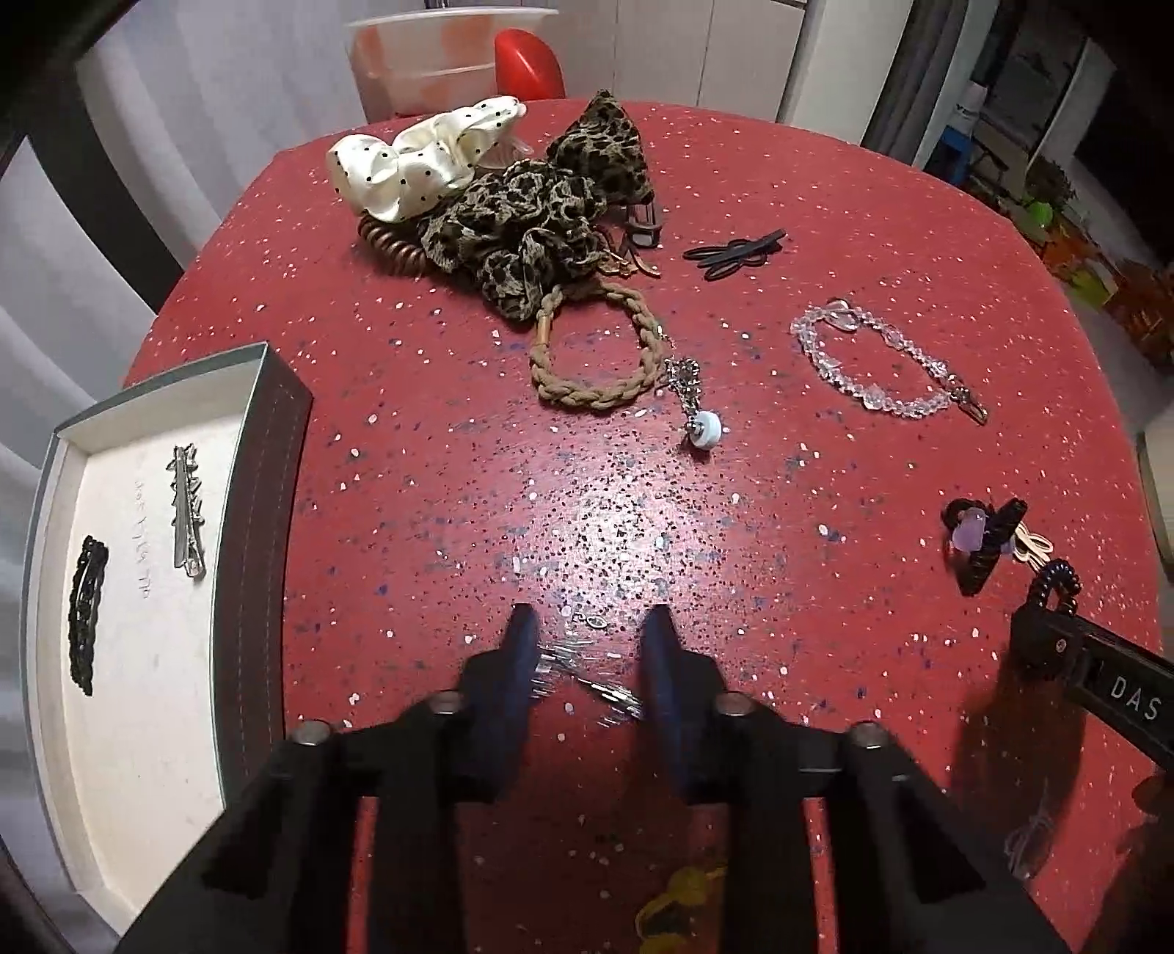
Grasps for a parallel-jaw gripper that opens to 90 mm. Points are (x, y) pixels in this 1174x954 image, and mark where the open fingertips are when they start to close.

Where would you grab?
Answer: [[753, 225], [795, 265]]

